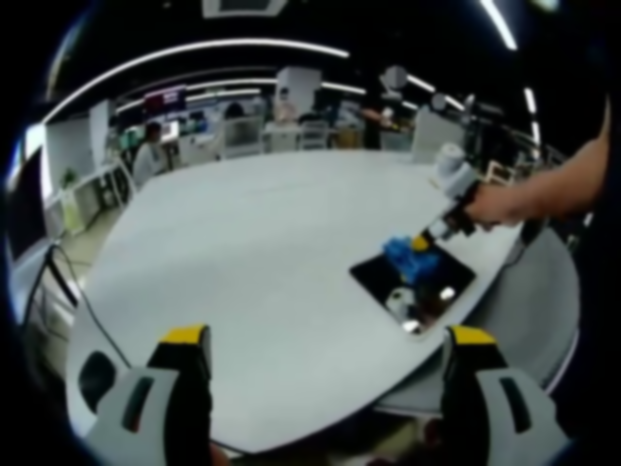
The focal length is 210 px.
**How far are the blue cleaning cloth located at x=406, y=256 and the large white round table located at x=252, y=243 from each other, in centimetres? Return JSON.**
{"estimate_cm": 29.5}

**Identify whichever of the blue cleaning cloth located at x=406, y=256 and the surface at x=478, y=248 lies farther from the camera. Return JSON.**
{"estimate": "surface at x=478, y=248"}

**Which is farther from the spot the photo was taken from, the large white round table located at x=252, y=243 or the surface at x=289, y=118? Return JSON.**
{"estimate": "surface at x=289, y=118"}

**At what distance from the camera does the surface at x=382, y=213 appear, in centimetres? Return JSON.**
{"estimate_cm": 53.8}

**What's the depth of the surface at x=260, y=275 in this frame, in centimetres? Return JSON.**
{"estimate_cm": 32.5}

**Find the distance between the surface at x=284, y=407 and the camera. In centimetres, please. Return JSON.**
{"estimate_cm": 15.8}

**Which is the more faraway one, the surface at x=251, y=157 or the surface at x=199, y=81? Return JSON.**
{"estimate": "surface at x=199, y=81"}

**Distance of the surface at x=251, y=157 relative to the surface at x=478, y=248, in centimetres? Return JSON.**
{"estimate_cm": 114.3}

